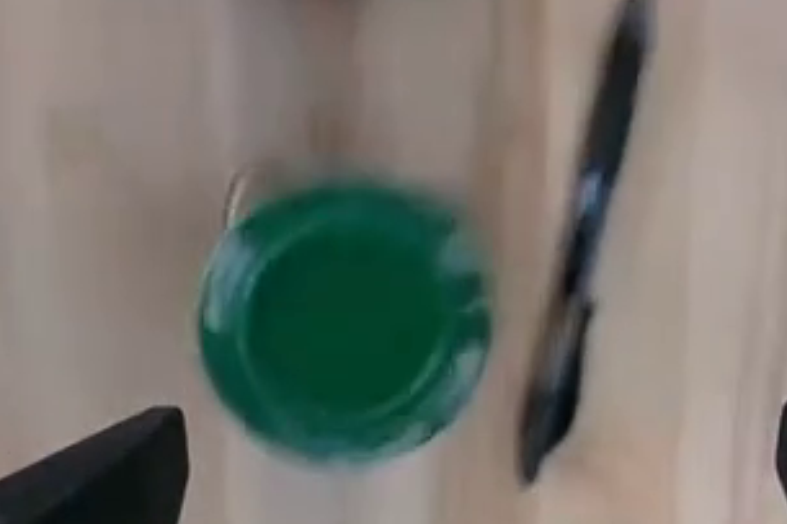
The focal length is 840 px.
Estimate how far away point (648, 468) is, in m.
0.26
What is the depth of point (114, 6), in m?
0.21
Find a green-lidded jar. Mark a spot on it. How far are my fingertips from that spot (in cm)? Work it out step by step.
Where the fingertips would meet: at (472, 434), depth ~ 11.0 cm
Green-lidded jar: at (344, 321), depth ~ 12.7 cm
Forward = object depth - fingertip depth = 12.7 - 11.0 = 1.7 cm
Right of the fingertips ~ -1.8 cm
Down from the fingertips ~ -1.4 cm
Total distance = sqrt(forward**2 + right**2 + down**2) = sqrt(1.7**2 + (-1.8)**2 + (-1.4)**2) = 2.8 cm
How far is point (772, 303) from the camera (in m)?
0.25
